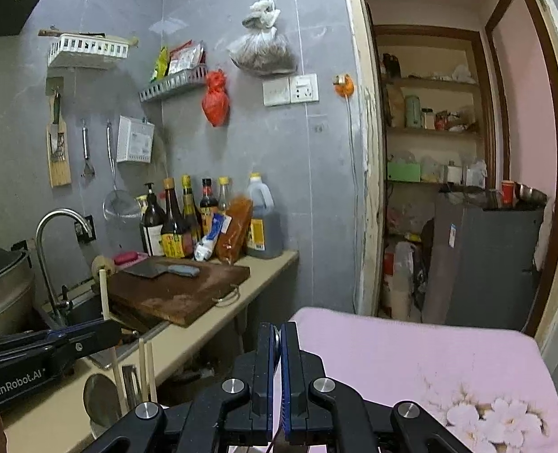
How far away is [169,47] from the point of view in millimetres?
882

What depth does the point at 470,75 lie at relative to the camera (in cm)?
140.2

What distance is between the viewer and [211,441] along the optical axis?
4.9 cm

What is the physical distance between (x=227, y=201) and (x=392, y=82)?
1.601 metres

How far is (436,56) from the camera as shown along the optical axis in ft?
5.047

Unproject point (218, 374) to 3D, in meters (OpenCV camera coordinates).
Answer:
(-0.203, 0.489, 0.814)

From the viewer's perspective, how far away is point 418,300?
1.621 metres

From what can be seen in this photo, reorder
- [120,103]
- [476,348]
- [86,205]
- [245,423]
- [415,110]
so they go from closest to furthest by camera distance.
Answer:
[245,423] → [476,348] → [86,205] → [120,103] → [415,110]

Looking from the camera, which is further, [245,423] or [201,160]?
[201,160]

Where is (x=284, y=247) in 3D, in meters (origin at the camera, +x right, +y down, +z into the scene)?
(0.017, 0.068, 0.891)

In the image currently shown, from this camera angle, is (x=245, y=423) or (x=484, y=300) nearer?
(x=245, y=423)

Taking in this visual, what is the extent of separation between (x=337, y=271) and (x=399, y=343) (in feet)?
1.474

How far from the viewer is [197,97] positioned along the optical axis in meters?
0.889

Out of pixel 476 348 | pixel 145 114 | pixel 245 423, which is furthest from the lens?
pixel 145 114

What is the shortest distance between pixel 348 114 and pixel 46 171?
34.18 inches

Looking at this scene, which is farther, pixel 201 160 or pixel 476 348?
pixel 201 160

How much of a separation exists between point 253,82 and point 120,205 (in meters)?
0.590

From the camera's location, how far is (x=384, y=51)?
168.5 cm

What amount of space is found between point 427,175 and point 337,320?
167.2 cm

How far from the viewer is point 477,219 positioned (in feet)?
2.993

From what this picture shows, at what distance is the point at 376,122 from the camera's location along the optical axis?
0.707 metres

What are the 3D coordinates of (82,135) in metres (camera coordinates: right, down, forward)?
(-0.600, -0.305, 0.664)

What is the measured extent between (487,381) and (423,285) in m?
1.444
